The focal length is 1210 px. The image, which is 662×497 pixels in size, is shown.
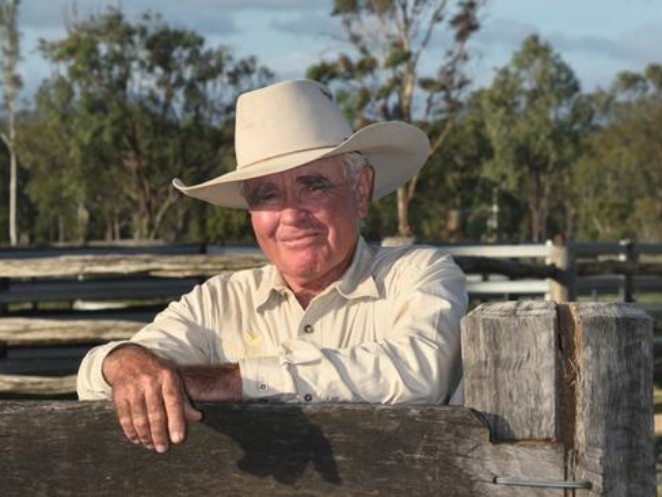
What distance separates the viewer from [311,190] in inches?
115

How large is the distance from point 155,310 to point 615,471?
9.59m

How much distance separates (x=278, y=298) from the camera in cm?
291

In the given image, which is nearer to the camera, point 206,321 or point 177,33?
point 206,321

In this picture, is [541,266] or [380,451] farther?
[541,266]

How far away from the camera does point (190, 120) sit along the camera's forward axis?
1878 inches

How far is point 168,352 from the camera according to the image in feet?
9.00

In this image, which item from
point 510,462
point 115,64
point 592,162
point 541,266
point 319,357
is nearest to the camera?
point 510,462

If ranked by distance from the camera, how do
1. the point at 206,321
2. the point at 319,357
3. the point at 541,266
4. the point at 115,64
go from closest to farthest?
the point at 319,357 → the point at 206,321 → the point at 541,266 → the point at 115,64

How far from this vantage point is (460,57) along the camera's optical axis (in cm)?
4396

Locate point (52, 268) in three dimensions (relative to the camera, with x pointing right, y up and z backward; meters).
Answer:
(-2.33, -0.16, -10.08)

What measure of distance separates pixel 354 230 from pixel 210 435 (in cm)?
111

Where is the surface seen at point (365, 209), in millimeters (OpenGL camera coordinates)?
(89, 100, -3136)

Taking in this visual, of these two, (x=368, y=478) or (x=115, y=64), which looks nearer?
(x=368, y=478)

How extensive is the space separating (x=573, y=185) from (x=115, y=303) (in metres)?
56.5

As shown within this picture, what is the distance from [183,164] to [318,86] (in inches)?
1793

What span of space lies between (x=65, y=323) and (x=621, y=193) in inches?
2654

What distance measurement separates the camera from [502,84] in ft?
226

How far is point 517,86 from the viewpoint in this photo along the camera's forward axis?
228ft

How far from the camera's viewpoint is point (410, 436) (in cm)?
180

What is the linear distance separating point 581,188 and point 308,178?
74.0 metres

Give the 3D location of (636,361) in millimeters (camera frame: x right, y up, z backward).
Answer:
(451, -167, -1800)

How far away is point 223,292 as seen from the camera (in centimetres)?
290
